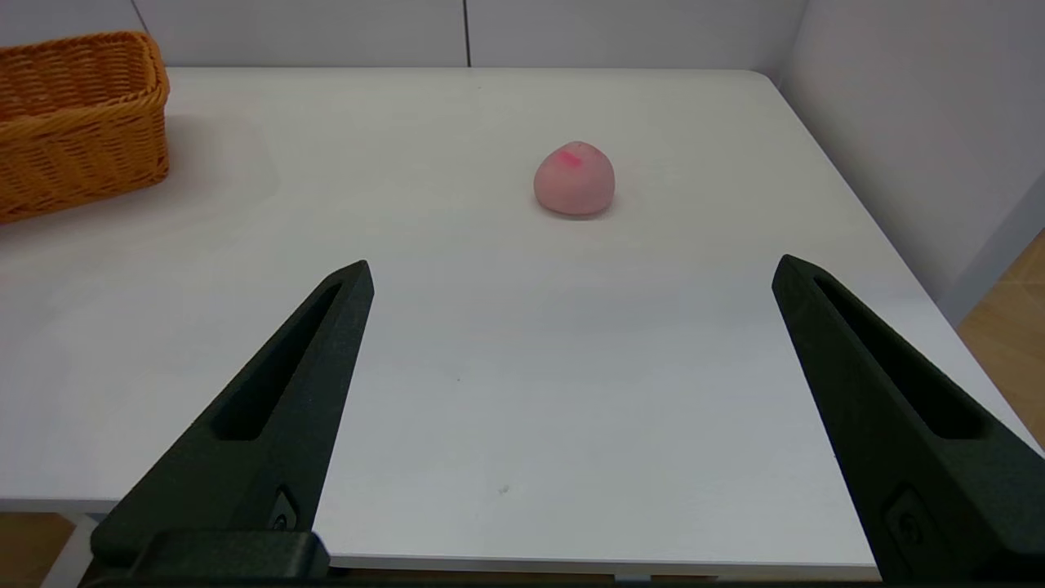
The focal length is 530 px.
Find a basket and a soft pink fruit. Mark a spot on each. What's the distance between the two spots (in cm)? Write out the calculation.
Basket: at (85, 86), depth: about 54.8 cm
Soft pink fruit: at (575, 180), depth: about 39.8 cm
Gap in the image plane: about 51.4 cm
Depth gap = 54.8 - 39.8 = 15.0 cm
Straight-line distance = sqrt(gap in the image plane^2 + depth gap^2) = sqrt(51.4^2 + 15.0^2) = 53.5 cm
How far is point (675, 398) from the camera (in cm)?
29.1
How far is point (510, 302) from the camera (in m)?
0.349
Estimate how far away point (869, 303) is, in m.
0.347
